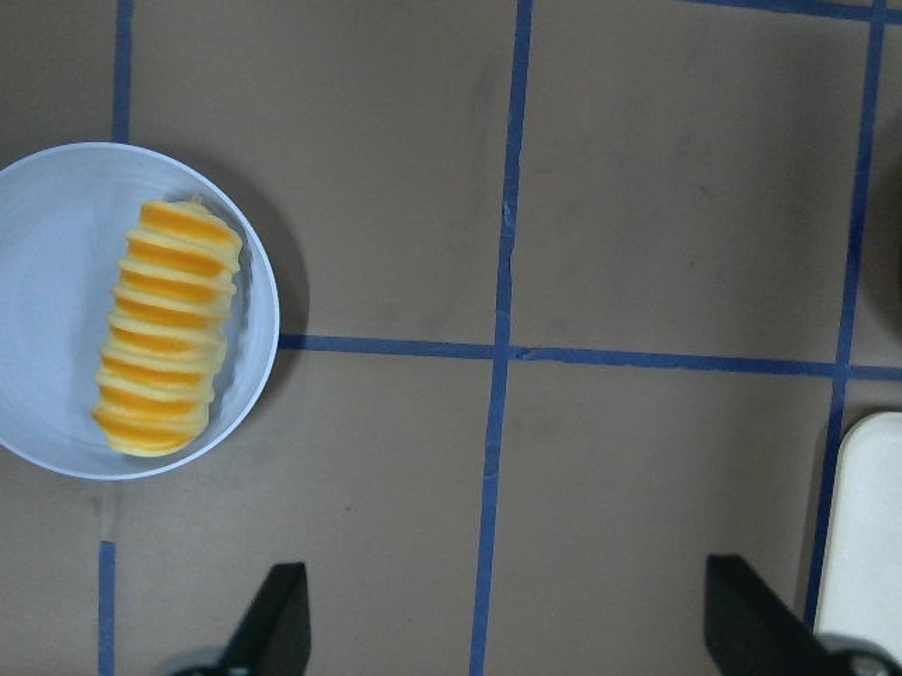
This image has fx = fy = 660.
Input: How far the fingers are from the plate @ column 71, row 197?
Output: That's about 37.2 cm.
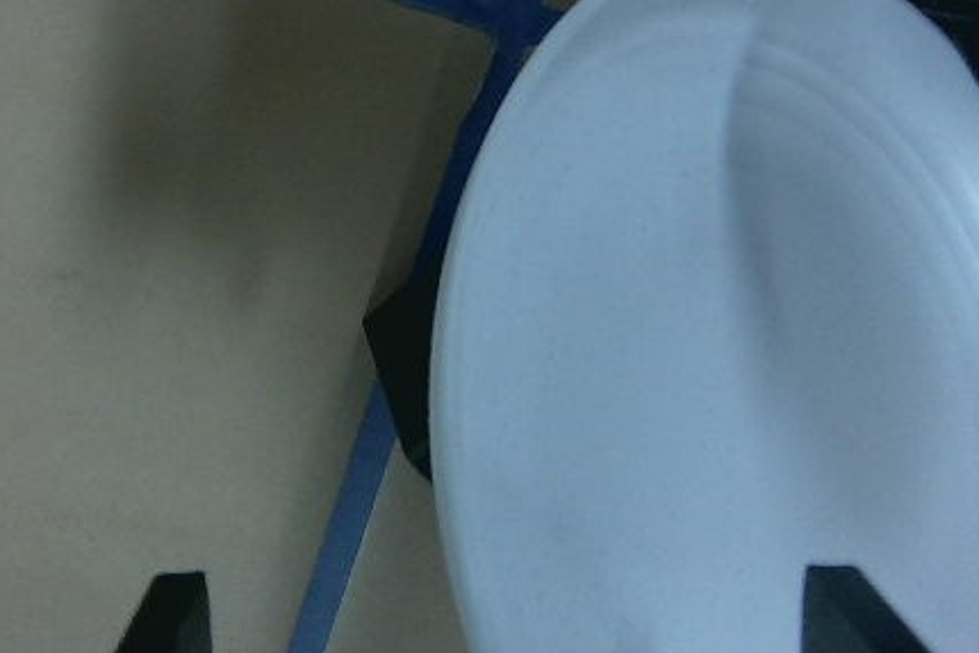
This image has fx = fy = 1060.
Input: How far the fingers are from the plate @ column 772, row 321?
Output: That's about 11.5 cm.
